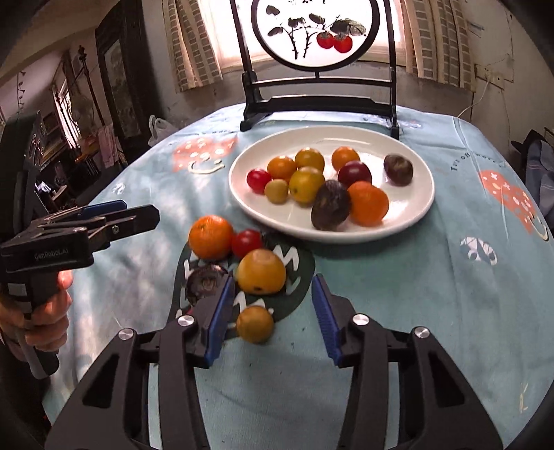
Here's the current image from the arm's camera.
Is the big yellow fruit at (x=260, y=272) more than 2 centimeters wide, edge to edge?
Yes.
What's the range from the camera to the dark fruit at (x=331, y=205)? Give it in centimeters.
18.1 centimeters or so.
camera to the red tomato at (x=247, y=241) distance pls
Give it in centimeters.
Close to 18.7 centimeters.
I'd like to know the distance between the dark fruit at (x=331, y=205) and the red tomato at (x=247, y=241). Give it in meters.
About 0.081 meters.
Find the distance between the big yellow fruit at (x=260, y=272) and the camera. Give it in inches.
Around 6.2 inches.
